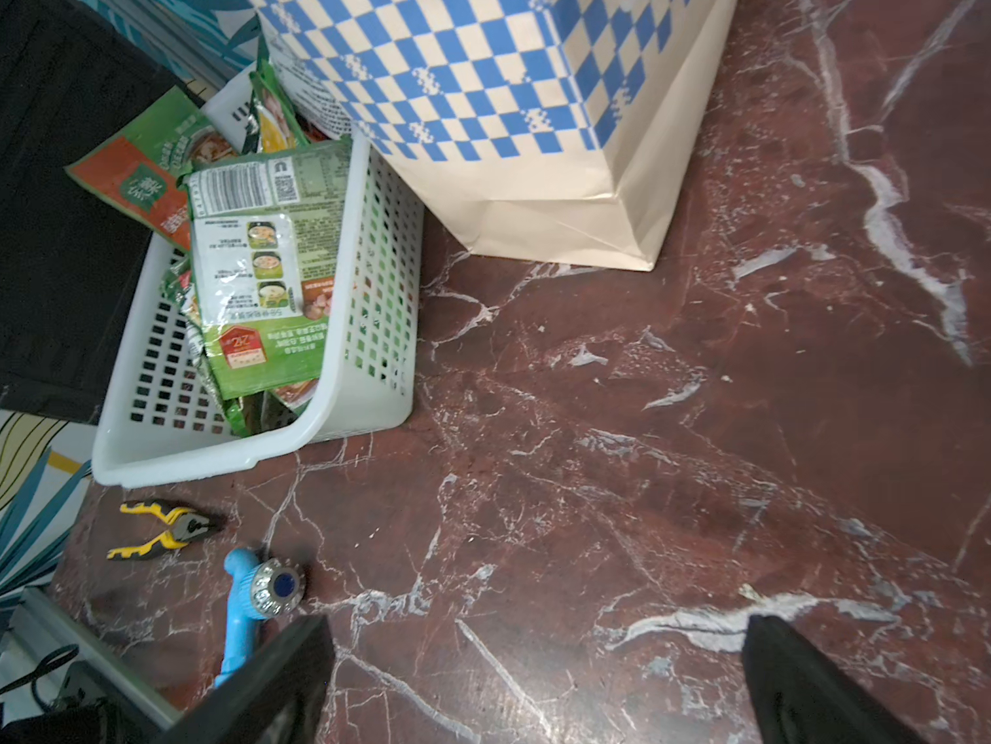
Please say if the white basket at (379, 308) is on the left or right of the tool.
Left.
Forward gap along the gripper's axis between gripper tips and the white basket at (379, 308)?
22.8 cm.
